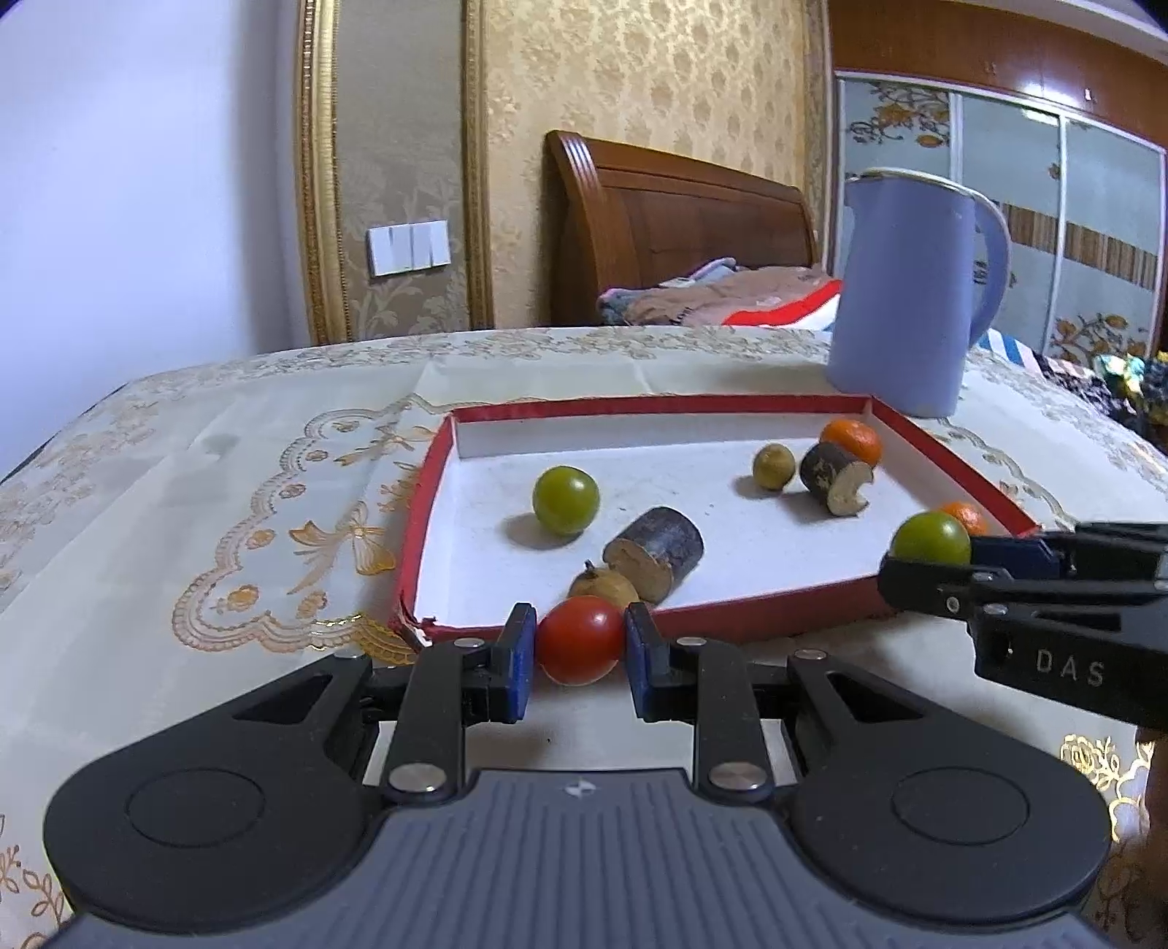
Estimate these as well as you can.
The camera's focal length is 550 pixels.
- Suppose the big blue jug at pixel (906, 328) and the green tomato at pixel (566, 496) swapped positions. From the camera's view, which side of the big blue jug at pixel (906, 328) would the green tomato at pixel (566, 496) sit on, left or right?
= right
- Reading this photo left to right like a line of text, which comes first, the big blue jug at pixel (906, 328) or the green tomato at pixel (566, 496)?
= the green tomato
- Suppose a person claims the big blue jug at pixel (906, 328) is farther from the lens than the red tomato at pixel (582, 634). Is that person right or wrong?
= right
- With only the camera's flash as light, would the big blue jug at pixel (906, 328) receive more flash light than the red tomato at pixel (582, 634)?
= no
